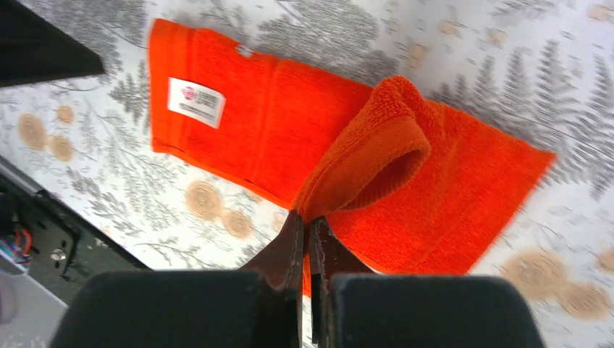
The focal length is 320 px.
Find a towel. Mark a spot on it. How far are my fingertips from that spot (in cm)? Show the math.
Where the fingertips would meet: at (307, 214), depth ~ 14.9 cm
Towel: at (367, 156), depth ~ 13.9 cm
Ahead = object depth - fingertip depth = 13.9 - 14.9 = -1.0 cm
Right of the fingertips ~ 2.6 cm
Down from the fingertips ~ -2.7 cm
Total distance = sqrt(ahead**2 + right**2 + down**2) = sqrt((-1.0)**2 + 2.6**2 + (-2.7)**2) = 3.9 cm
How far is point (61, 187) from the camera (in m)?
0.350
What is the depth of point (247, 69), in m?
0.246
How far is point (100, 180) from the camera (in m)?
0.333
